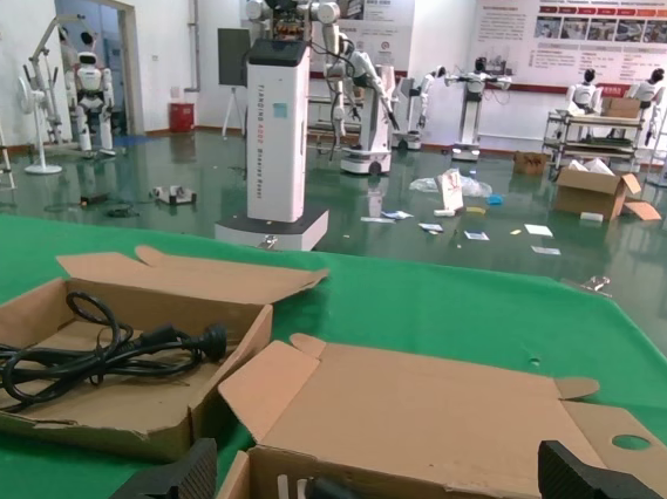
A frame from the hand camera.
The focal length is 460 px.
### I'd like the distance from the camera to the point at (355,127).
5.61 m

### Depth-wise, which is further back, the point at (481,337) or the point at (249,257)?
the point at (249,257)

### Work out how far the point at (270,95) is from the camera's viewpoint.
2.44 m

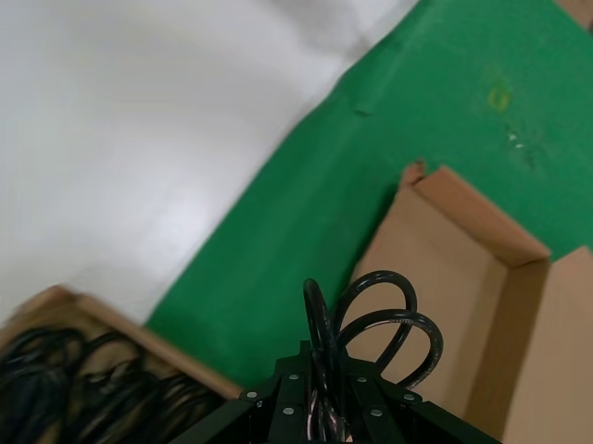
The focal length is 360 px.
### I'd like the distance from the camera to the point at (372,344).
0.37 m

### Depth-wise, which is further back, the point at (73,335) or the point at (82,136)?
the point at (82,136)

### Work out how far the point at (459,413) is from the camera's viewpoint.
0.39 m

